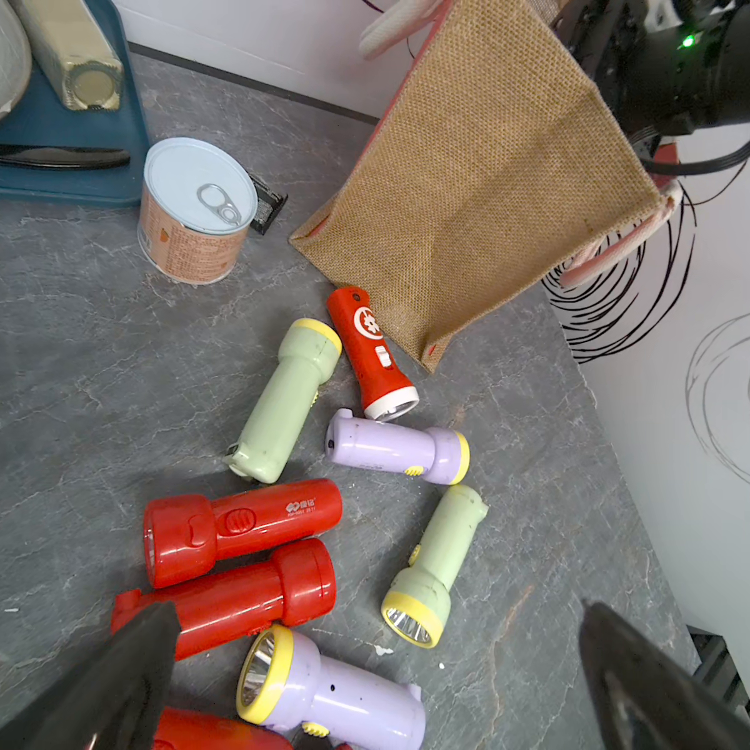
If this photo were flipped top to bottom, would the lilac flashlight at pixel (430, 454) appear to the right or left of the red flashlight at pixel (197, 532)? right
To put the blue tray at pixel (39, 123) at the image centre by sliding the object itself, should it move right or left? right
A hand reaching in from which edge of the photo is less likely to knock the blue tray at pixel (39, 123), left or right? right
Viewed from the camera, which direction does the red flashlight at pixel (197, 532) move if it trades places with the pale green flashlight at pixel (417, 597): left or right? right
